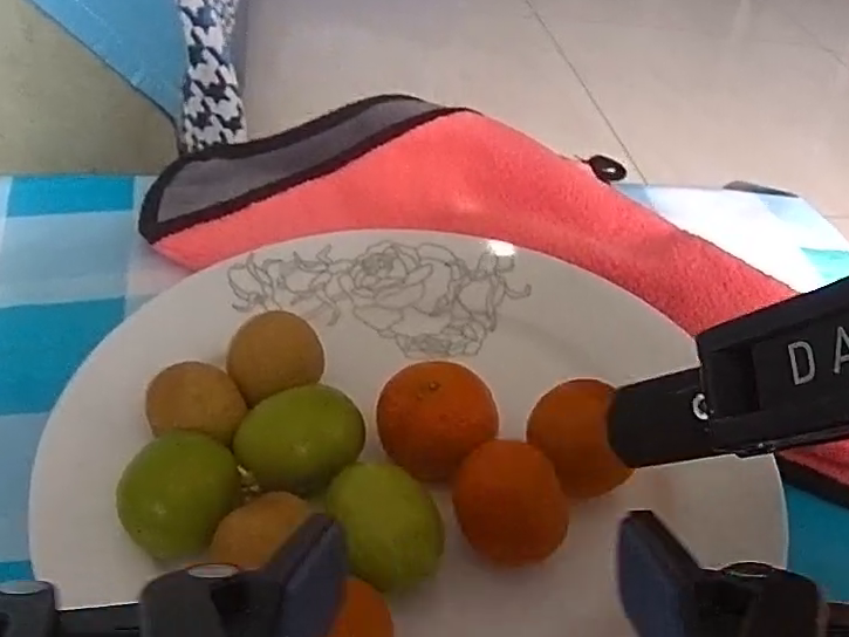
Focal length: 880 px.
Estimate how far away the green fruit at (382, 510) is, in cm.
21.5
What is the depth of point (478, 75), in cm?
123.8
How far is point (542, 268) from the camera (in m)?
0.301
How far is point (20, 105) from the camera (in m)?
0.328
